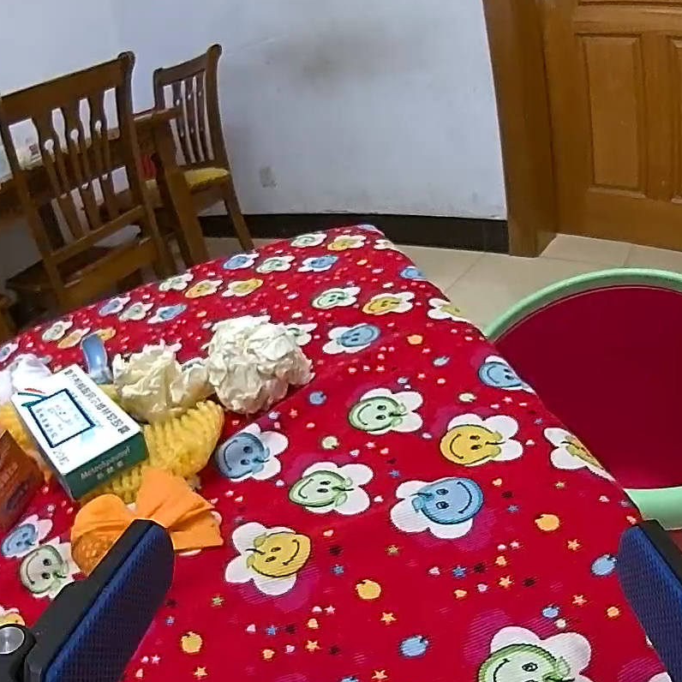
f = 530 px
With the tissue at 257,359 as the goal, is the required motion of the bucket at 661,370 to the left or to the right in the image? left
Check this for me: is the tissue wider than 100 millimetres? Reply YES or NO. NO
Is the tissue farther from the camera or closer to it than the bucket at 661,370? closer
